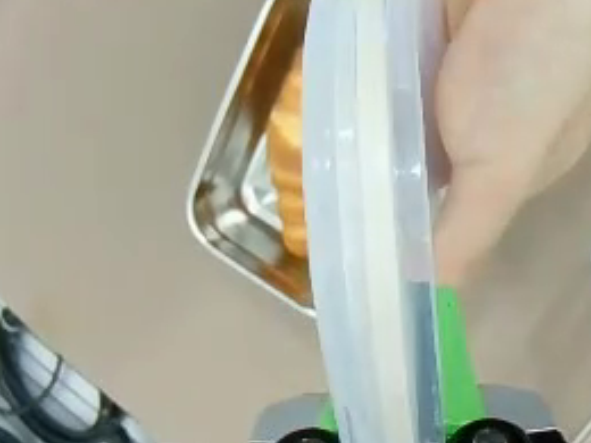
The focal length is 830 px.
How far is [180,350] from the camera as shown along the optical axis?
62.6 centimetres

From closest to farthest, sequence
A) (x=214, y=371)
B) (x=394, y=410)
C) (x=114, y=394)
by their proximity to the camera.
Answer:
1. (x=394, y=410)
2. (x=214, y=371)
3. (x=114, y=394)

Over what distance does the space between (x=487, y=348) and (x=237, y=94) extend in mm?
228

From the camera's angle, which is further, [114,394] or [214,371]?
[114,394]

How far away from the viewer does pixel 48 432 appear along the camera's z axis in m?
1.630

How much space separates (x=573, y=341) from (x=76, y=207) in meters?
0.398

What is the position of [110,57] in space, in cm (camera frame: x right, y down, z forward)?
(-14.4, -12.2, 61.2)

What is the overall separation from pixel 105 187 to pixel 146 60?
0.107 metres

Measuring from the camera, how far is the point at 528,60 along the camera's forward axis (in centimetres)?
20.3

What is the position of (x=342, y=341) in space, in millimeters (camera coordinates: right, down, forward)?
(6, 16, 109)

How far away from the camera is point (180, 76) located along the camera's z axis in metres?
0.582

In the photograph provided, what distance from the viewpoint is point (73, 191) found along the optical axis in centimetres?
65.4

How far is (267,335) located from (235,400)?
0.064m

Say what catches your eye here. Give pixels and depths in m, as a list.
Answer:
- lid [378, 176]: 0.105 m

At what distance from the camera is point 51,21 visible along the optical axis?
638mm

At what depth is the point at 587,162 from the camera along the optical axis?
45.4 cm

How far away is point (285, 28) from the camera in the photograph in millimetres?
515
